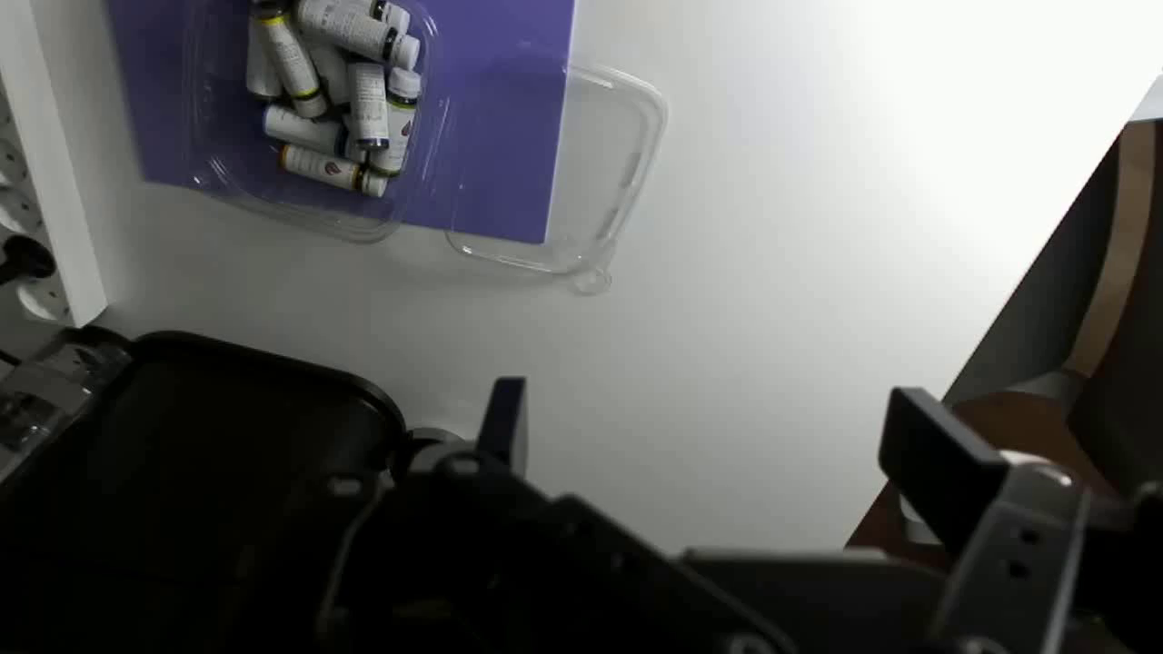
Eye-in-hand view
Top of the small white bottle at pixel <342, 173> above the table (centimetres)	2.7
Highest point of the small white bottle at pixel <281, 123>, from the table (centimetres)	2.7
